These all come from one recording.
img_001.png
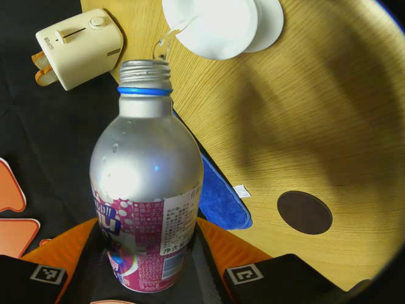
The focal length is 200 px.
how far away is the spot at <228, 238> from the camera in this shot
11.3 centimeters.

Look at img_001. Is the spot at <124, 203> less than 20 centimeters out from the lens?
Yep.

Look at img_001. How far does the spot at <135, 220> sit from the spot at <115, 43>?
36.9 centimeters.

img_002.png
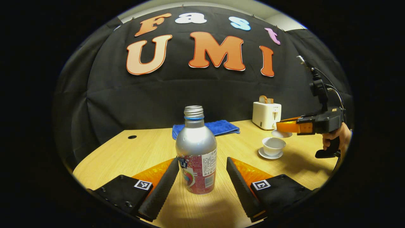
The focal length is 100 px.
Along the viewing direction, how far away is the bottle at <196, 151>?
11.6 centimeters.

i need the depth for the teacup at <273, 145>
25.2 centimeters.

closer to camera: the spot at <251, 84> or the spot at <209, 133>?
The spot at <209, 133>.

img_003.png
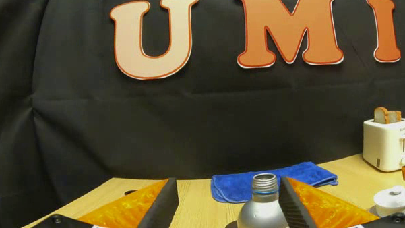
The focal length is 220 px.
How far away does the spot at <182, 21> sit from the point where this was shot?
59.0 centimeters.

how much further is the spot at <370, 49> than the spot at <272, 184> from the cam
32.5 centimeters.

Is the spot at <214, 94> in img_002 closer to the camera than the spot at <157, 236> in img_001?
Nope.

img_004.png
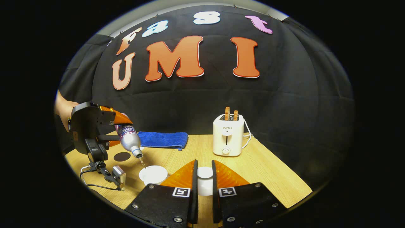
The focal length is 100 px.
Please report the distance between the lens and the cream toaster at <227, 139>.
35.4 centimeters.

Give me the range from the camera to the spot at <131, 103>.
58.1 centimeters.

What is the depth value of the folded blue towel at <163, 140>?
51.7 centimeters.

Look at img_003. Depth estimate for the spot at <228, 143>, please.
64.4 centimeters.

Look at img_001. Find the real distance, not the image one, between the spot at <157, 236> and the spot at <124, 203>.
2.9 centimeters.

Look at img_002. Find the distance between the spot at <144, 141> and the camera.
40.9 centimeters.

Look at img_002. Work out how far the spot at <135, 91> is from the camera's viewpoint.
48.0 centimeters.

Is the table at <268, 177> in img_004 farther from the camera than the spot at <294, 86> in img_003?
Nope.

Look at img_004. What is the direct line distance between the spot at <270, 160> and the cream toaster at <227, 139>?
20.1 centimeters.

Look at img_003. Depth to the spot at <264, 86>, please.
60.4 centimeters.

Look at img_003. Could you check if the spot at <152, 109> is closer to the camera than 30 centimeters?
Nope.

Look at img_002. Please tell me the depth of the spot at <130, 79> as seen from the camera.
45.0 centimeters.

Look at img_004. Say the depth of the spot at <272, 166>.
24.7 centimeters.

